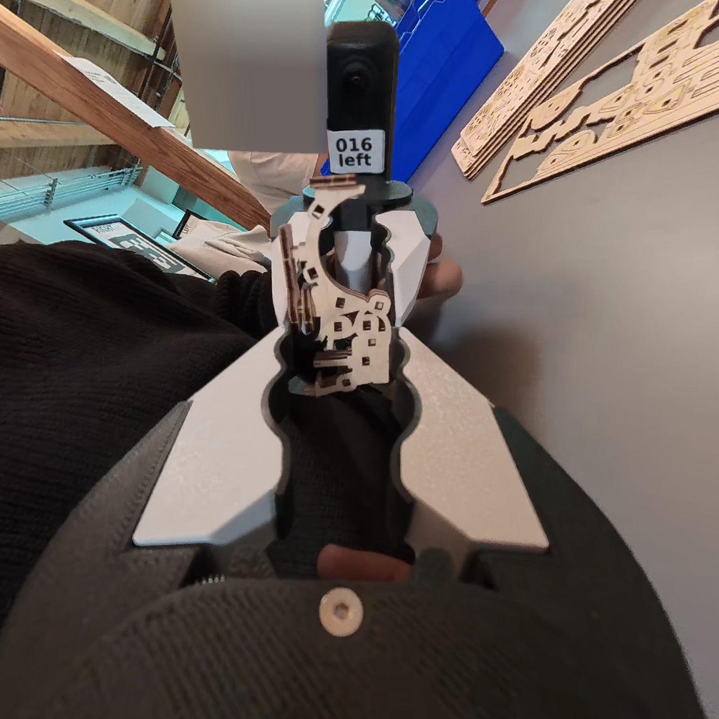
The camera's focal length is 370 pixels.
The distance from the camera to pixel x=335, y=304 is 144 millimeters.
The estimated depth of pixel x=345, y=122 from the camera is 230 millimeters.
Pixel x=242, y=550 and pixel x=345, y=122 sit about 249 millimeters from each other.
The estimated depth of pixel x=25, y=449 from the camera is 171 millimeters.
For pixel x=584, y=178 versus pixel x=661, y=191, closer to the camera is pixel x=661, y=191.
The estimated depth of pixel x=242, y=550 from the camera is 60 millimeters.
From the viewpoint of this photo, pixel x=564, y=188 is 226 millimeters away.
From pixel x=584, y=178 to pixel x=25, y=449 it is 329 millimeters.
